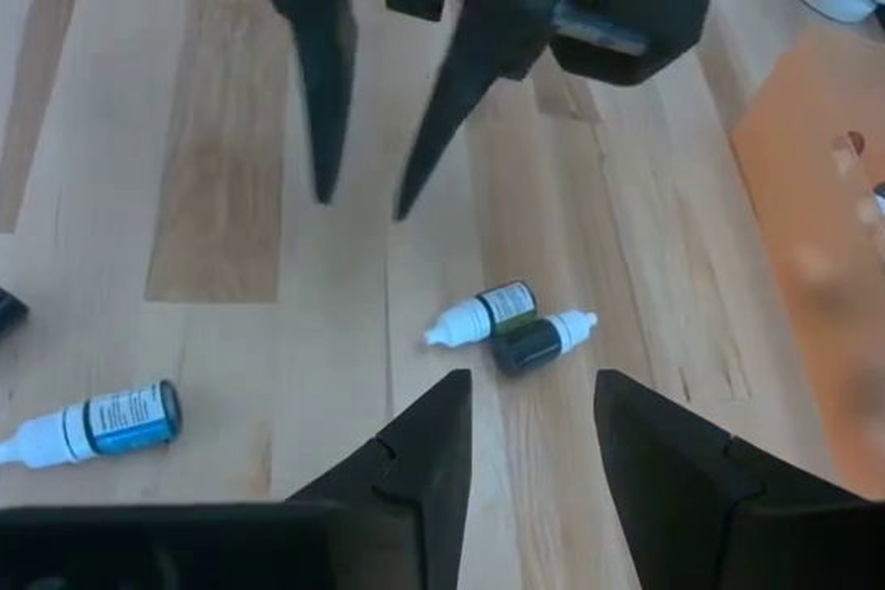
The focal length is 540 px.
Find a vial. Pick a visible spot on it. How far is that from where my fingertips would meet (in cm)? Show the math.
Where the fingertips would meet: pixel (535, 388), depth ≈ 10.9 cm
Vial: pixel (118, 423), depth ≈ 16.2 cm
Forward = object depth − fingertip depth = 16.2 − 10.9 = 5.3 cm
Right of the fingertips ≈ -12.2 cm
Down from the fingertips ≈ 2.0 cm
Straight-line distance = √(forward² + right² + down²) = √(5.3² + (-12.2)² + 2.0²) = 13.5 cm
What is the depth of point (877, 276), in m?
0.239
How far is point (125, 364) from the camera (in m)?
0.185
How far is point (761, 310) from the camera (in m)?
0.286
